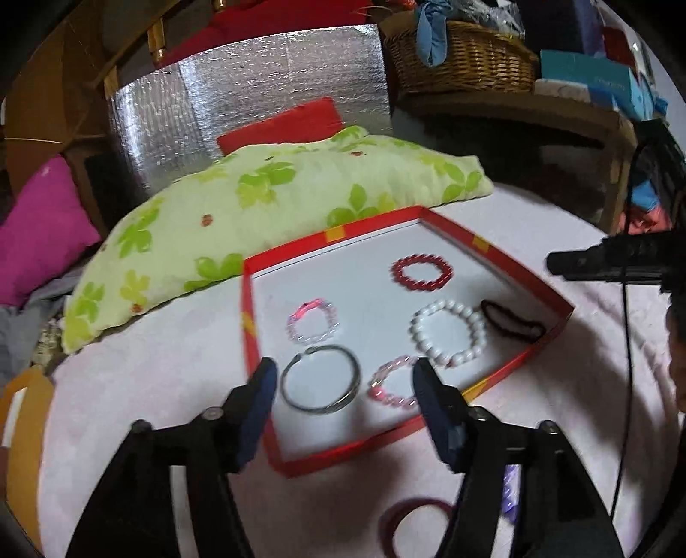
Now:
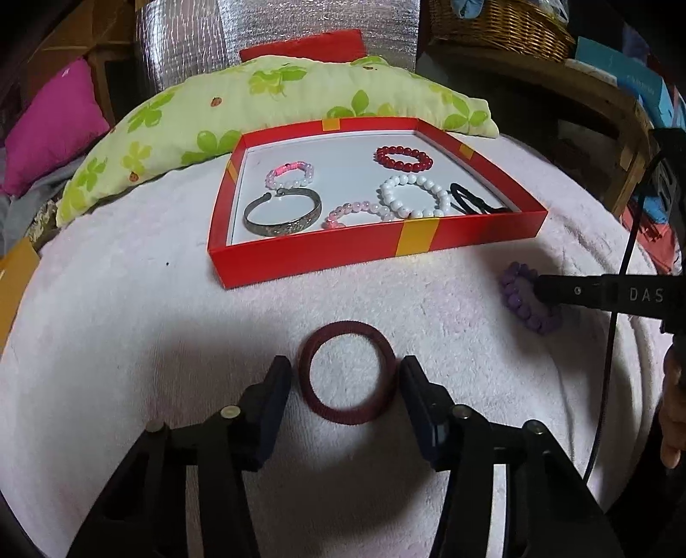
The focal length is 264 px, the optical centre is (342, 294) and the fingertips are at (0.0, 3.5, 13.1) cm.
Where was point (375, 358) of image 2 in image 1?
[443, 520]
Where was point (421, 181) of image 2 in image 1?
[450, 305]
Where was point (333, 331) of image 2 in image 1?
[408, 507]
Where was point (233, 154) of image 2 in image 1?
[242, 293]
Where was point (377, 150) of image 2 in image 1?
[392, 265]
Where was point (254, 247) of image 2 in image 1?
[317, 459]
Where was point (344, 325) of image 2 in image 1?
[417, 501]
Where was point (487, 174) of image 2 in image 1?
[507, 269]
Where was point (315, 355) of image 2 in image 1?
[396, 529]
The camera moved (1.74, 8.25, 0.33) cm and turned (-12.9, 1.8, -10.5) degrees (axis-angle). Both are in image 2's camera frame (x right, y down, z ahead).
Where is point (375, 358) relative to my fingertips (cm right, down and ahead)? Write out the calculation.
Match in image 1: (443, 520)
Lens distortion: too large to triangulate
Depth by eye: about 12.8 cm
Right of the camera = (x - centre x) * depth / focal length = (375 - 342) * 12.8 / 264 = 1.6 cm
Down from the camera = (y - centre y) * depth / focal length = (358 - 294) * 12.8 / 264 = 3.1 cm
Offset = (right, down, depth) - fingertips = (1.6, 3.1, 12.8) - (0.0, 3.5, 13.1) = (1.6, -0.4, -0.3) cm
Between the fingers? yes
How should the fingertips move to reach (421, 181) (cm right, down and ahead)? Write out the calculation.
Match in image 1: (450, 305)
Lens distortion: too large to triangulate
Depth by eye: about 22.3 cm
Right of the camera: about 7.4 cm
Down from the camera: about -10.6 cm
Offset = (right, down, depth) - fingertips = (7.4, -10.6, 22.3) - (0.0, 3.5, 13.1) = (7.4, -14.1, 9.2) cm
Between the fingers? no
